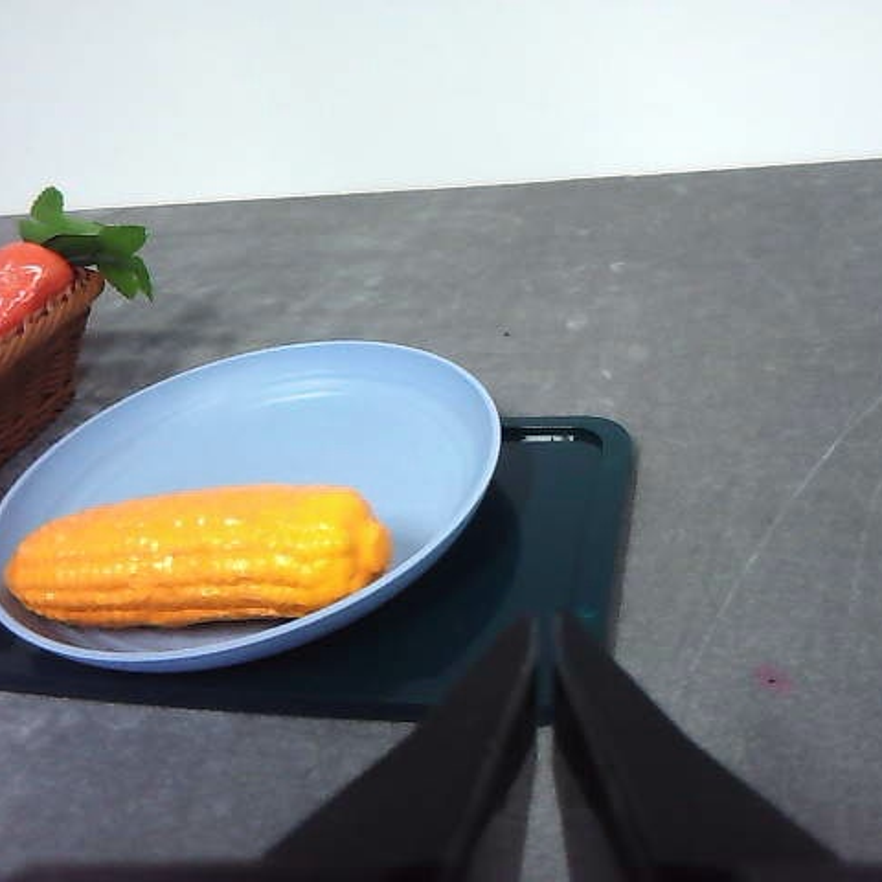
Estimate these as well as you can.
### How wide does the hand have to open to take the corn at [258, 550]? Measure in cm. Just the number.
4.4

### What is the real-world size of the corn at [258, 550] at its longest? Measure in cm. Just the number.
13.2

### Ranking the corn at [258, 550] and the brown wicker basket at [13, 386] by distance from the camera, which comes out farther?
brown wicker basket

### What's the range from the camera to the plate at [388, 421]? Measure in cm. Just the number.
39.0

